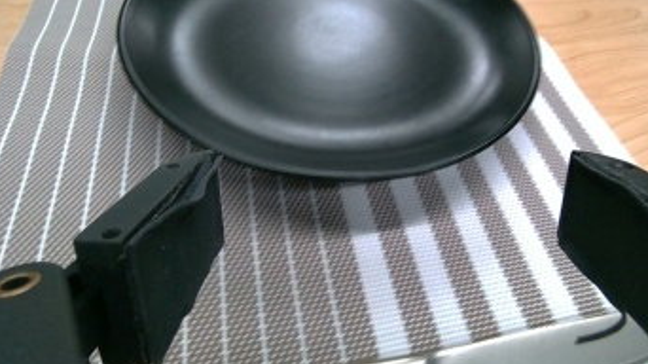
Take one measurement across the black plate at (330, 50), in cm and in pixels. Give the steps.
Real size ≈ 19.9 cm
Edges: (121, 23), (536, 75)
Size in the image = √((536 - 121)² + (75 - 23)²) = 418 px
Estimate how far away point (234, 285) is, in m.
0.150
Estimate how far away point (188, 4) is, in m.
0.225
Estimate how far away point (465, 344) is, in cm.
14.5
